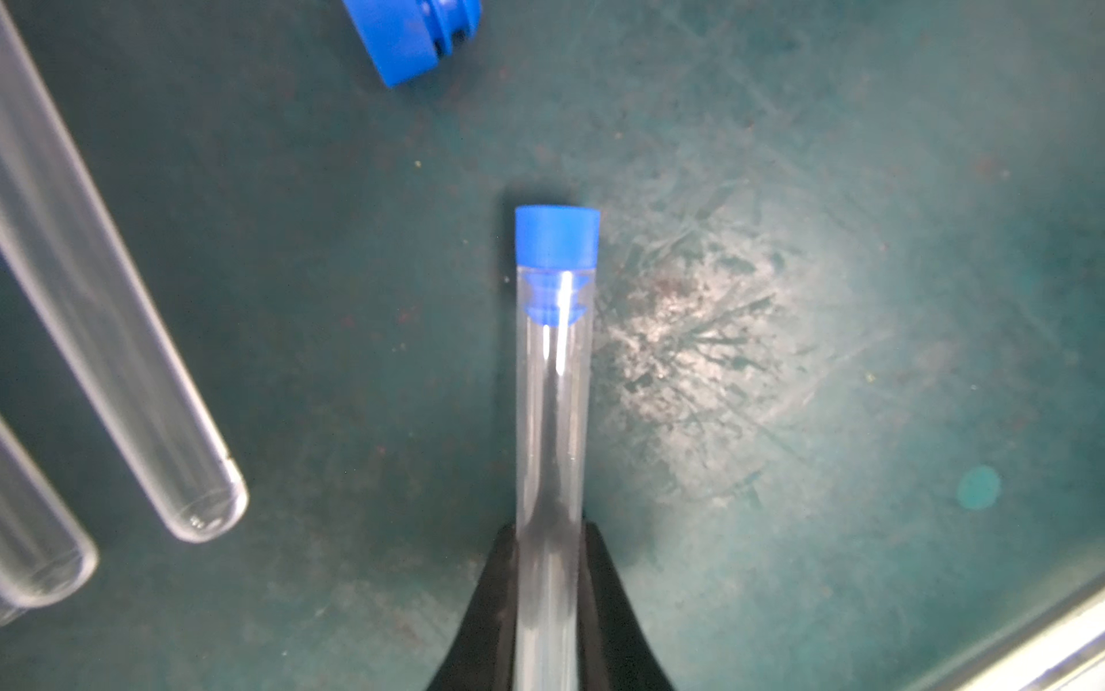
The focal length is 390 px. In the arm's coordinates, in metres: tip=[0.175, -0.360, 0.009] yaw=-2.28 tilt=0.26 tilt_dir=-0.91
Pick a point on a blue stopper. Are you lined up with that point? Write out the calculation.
Blue stopper: at (554, 231)
Spot straight below the gripper: (548, 555)
Offset right in the picture ≈ 0.001 m
Offset up in the picture ≈ 0.072 m
Picture right, in the arm's axes = (cos(yaw), sin(yaw)) = (cos(-2.28), sin(-2.28)) = (-0.651, -0.759)
Picture up, in the arm's axes = (-sin(yaw), cos(yaw)) = (0.759, -0.651)
Move = offset right × picture right + offset up × picture up = 0.001 × (-0.651, -0.759) + 0.072 × (0.759, -0.651) = (0.054, -0.048) m
Goal = tip + move = (0.175, -0.360) + (0.054, -0.048) = (0.229, -0.408) m
Distance to move = √(0.054² + (-0.048)²) = 0.072 m
Lined up (within 0.02 m)? 0.072 ≥ 0.02, so no
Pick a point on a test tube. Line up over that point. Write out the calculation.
Test tube: at (105, 344)
Spot straight below the gripper: (548, 555)
Offset right in the picture ≈ -0.090 m
Offset up in the picture ≈ 0.052 m
Picture right, in the arm's axes = (cos(yaw), sin(yaw)) = (cos(-2.28), sin(-2.28)) = (-0.651, -0.759)
Picture up, in the arm's axes = (-sin(yaw), cos(yaw)) = (0.759, -0.651)
Move = offset right × picture right + offset up × picture up = -0.090 × (-0.651, -0.759) + 0.052 × (0.759, -0.651) = (0.098, 0.034) m
Goal = tip + move = (0.175, -0.360) + (0.098, 0.034) = (0.273, -0.326) m
Distance to move = √(0.098² + 0.034²) = 0.104 m
Lined up already (within 0.02 m)? 0.104 ≥ 0.02, so no
